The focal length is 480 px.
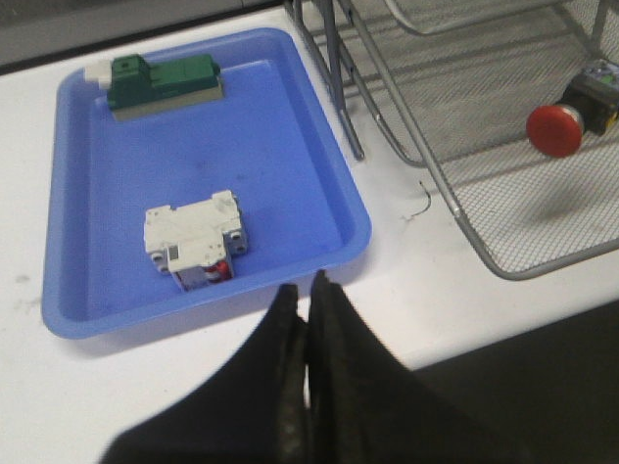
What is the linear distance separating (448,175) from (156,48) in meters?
0.388

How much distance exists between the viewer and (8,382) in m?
0.365

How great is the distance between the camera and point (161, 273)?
40.3 cm

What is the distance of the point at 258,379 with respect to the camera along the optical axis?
2.85 inches

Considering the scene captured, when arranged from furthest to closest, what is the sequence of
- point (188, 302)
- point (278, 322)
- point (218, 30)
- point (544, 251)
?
point (218, 30) > point (544, 251) > point (188, 302) > point (278, 322)

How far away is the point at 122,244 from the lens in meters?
0.424

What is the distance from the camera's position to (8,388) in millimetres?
363

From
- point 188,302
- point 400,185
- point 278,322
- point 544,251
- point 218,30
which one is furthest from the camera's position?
point 218,30

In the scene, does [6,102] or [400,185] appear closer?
[400,185]

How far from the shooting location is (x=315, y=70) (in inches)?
21.25

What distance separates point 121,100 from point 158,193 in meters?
0.119

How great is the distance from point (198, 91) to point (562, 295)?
0.393 m

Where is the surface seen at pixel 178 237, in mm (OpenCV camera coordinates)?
(-102, 4, 380)

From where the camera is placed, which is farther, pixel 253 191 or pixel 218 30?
pixel 218 30

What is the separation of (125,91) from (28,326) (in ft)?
0.795

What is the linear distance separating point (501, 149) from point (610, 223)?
111mm

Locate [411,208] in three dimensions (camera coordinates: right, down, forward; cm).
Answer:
(9.0, -2.0, 42.4)

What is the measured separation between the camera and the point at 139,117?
515 millimetres

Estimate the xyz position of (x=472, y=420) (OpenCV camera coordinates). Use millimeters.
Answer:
(20, 24, 62)

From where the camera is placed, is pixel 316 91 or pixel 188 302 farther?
pixel 316 91

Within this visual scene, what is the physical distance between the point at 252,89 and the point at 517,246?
31.7cm

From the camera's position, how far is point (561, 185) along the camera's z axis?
425mm

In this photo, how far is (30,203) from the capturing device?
0.465 m
